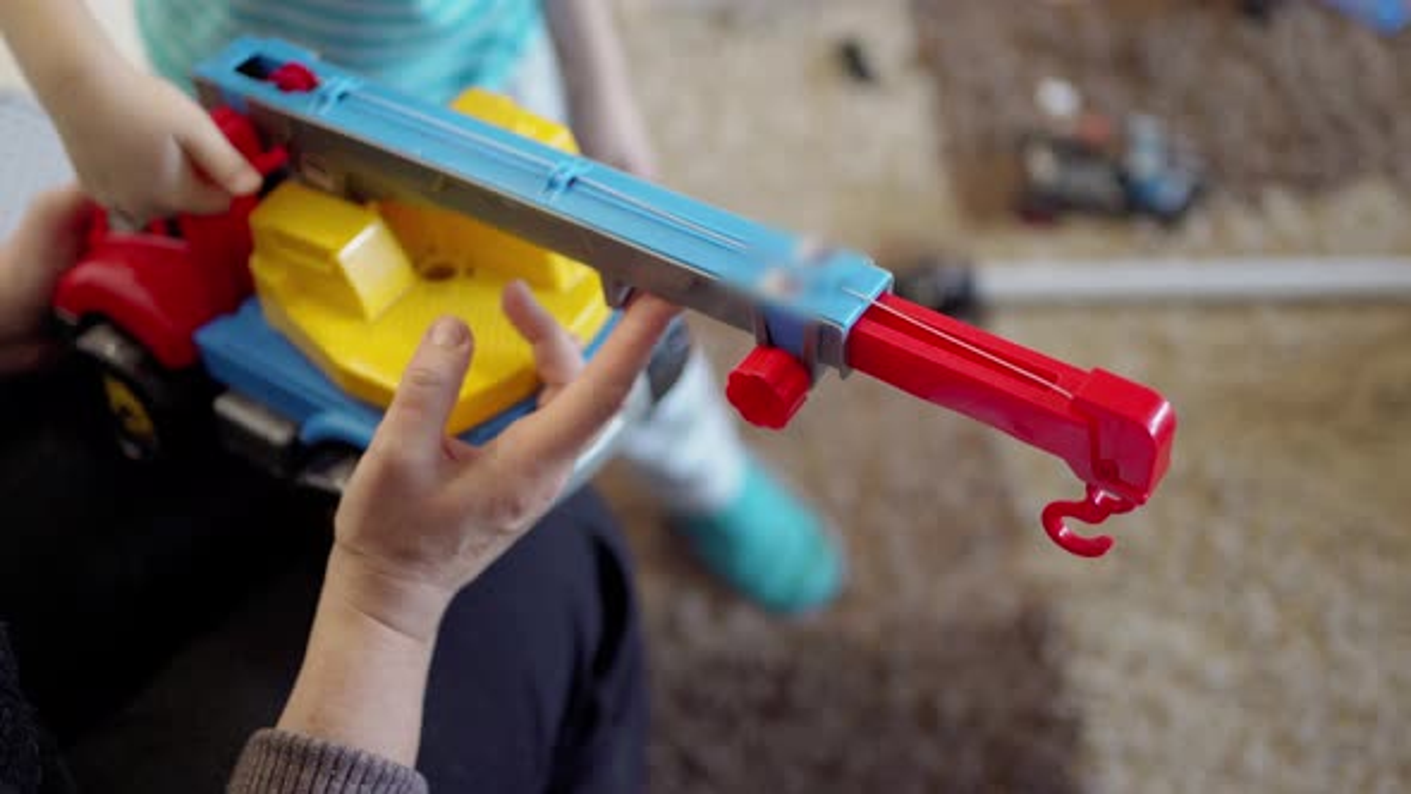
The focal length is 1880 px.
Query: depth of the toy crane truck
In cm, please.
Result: 69.2
